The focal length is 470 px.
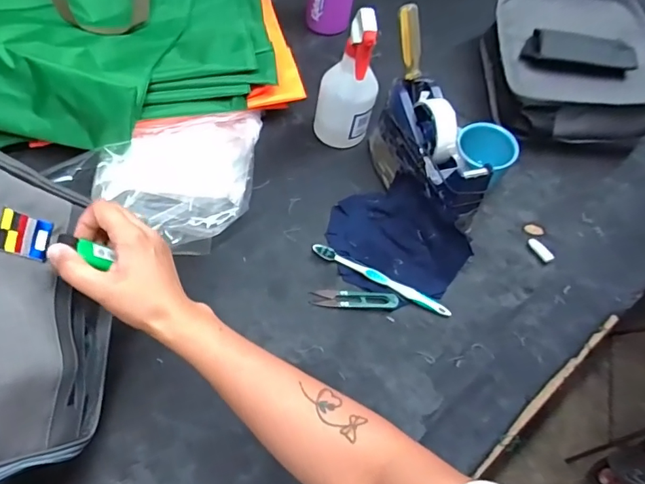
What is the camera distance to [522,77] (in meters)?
0.739

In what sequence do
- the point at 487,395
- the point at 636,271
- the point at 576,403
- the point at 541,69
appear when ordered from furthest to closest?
the point at 576,403 > the point at 541,69 > the point at 636,271 > the point at 487,395

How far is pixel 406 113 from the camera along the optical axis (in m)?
0.628

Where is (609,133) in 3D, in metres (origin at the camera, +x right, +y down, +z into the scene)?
(0.402, -0.152, 0.746)

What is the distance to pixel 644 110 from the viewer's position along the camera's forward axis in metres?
0.753

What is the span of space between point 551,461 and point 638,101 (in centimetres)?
100.6

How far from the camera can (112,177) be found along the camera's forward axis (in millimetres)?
601

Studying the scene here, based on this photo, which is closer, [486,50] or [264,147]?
[264,147]

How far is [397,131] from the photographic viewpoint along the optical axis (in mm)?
636

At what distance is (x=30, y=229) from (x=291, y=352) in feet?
0.977

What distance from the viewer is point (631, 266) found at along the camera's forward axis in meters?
0.672

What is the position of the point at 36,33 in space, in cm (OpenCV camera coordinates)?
(-40.3, -29.5, 62.1)

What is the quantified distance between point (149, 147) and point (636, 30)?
0.773m

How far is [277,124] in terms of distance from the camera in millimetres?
721

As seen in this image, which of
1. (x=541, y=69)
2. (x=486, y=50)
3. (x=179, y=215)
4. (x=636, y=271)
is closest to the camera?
(x=179, y=215)

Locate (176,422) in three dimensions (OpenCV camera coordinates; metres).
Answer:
(-0.151, 0.187, 0.453)

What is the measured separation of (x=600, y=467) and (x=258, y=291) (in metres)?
1.149

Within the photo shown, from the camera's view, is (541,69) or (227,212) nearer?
(227,212)

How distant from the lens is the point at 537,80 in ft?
2.381

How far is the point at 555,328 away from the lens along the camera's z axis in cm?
58.9

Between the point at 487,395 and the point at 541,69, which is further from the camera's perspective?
the point at 541,69

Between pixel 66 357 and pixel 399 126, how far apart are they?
481 millimetres

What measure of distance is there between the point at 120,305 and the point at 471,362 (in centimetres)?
39.6
